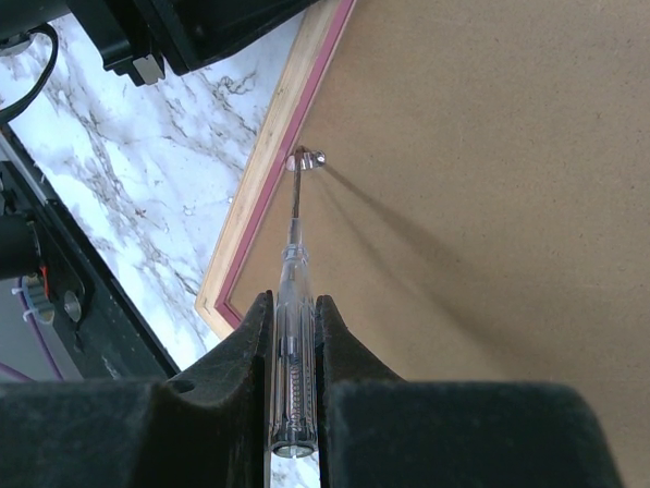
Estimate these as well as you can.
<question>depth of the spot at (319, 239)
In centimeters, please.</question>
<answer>About 20.6 cm.</answer>
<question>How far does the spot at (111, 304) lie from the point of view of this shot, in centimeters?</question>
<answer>About 36.9 cm.</answer>
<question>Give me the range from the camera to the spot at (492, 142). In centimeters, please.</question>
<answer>About 15.2 cm.</answer>
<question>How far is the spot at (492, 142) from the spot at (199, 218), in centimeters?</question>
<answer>About 18.7 cm.</answer>
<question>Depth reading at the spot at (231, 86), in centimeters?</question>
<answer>About 23.6 cm.</answer>
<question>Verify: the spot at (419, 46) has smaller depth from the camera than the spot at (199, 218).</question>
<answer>Yes.</answer>
